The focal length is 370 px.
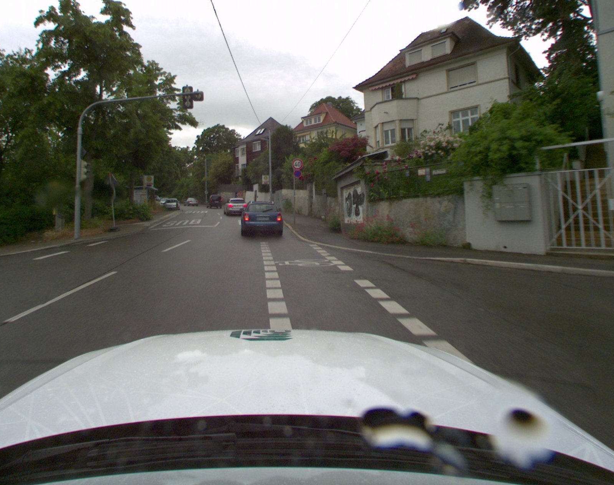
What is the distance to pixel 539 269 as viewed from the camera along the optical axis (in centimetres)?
803

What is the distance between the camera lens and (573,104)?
17.2 meters

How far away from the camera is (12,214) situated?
1615cm

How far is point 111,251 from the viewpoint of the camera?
10.6 metres

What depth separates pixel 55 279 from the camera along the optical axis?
6.70m

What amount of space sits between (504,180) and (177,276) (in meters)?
8.40

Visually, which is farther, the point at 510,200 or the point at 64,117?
the point at 64,117

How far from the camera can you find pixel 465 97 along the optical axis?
25.6m

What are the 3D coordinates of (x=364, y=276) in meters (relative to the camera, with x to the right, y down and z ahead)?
(1.01, 0.58, 7.25)

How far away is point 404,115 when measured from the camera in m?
26.8

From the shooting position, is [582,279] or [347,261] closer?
[582,279]

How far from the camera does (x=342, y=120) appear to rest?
55642 millimetres

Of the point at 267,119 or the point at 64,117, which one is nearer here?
the point at 64,117

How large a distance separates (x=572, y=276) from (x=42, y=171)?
24.0m

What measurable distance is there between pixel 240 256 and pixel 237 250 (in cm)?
108

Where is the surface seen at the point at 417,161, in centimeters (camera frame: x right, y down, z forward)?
(400, -301, 1421)

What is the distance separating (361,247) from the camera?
37.6ft

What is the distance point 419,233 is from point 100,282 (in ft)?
28.8

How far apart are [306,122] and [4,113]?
1765 inches

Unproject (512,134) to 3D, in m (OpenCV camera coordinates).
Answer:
(4.92, -2.64, 9.56)

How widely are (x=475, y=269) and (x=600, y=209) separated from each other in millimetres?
3820

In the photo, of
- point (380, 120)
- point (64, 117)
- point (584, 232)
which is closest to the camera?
point (584, 232)

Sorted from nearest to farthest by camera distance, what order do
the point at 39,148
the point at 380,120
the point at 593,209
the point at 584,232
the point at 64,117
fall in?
the point at 584,232
the point at 593,209
the point at 64,117
the point at 39,148
the point at 380,120
